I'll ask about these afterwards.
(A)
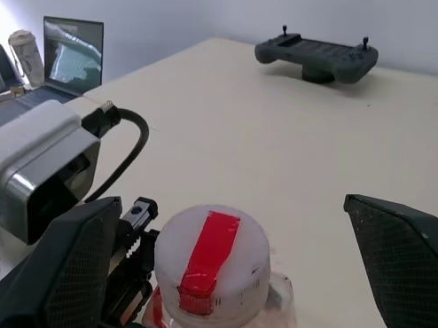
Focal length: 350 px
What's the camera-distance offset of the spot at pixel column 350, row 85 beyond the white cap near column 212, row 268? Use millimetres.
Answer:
502 mm.
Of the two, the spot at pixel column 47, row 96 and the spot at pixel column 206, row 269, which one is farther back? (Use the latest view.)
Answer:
The spot at pixel column 47, row 96.
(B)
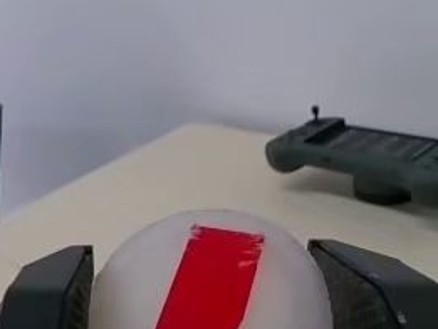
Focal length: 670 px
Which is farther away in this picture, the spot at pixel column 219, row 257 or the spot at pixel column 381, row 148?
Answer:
The spot at pixel column 381, row 148.
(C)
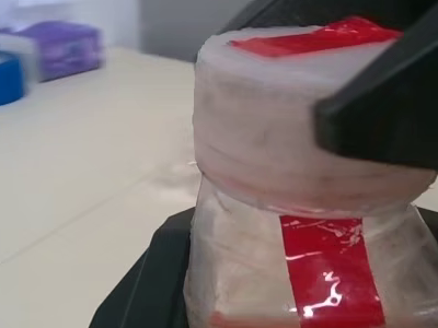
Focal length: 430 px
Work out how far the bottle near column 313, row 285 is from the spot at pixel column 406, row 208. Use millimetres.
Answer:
20 mm.
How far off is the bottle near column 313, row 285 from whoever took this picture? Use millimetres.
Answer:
57 mm.
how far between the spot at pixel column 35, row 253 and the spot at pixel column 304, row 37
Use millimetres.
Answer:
277 mm.
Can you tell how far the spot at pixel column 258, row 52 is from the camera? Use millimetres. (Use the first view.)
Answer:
643 mm.
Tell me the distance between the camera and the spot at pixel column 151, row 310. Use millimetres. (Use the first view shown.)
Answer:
134 mm.
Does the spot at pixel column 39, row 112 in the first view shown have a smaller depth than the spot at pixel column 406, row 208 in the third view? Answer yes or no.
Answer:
No.
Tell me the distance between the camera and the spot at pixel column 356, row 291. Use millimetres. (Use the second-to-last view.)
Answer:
85 mm.
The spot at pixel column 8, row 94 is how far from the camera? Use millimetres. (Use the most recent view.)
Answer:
547 mm.
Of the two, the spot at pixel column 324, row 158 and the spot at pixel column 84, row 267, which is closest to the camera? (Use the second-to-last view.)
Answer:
The spot at pixel column 84, row 267.
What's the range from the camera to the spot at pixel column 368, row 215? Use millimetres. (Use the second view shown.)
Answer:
644 mm.
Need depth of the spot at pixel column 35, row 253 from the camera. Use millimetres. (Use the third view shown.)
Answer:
295 mm.
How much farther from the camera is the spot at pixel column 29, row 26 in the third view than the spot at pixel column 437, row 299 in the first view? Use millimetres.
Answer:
562 mm.
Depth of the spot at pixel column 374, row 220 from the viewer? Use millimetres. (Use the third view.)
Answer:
62 mm.
